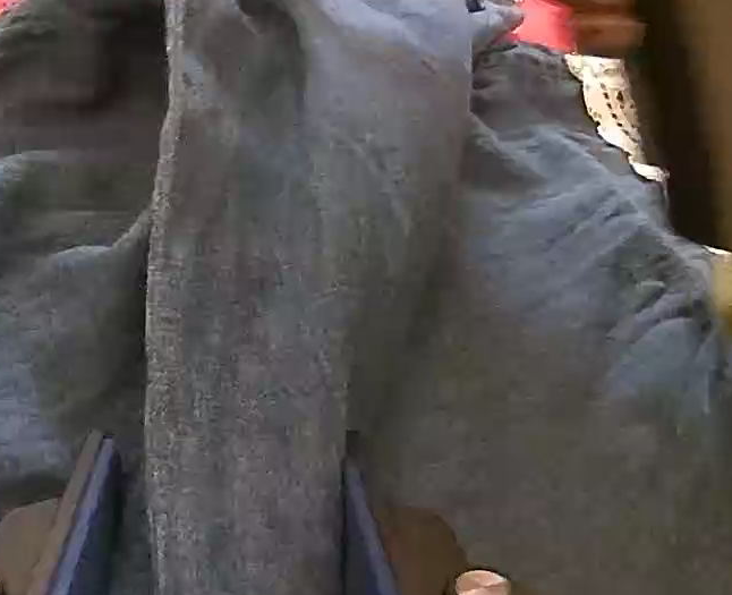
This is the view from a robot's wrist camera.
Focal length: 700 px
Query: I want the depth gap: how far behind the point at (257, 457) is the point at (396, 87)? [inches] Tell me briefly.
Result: Around 2.6 inches, I think.
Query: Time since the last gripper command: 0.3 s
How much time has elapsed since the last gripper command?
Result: 0.3 s
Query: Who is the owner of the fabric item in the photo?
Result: The photo does not indicate who owns the fabric item.
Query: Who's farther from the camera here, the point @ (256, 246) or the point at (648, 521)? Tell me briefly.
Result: The point at (648, 521) is more distant.
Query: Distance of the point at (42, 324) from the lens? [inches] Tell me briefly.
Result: 4.6 inches, roughly.
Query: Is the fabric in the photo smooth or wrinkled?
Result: The fabric is wrinkled.
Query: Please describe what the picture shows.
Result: The picture shows a wrinkled grey-blue fabric item filling most of the view, with a long strip of it extending between two blue-edged gripper jaws at the bottom.
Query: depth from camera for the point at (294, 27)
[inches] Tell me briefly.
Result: The point at (294, 27) sits about 6.9 inches away.
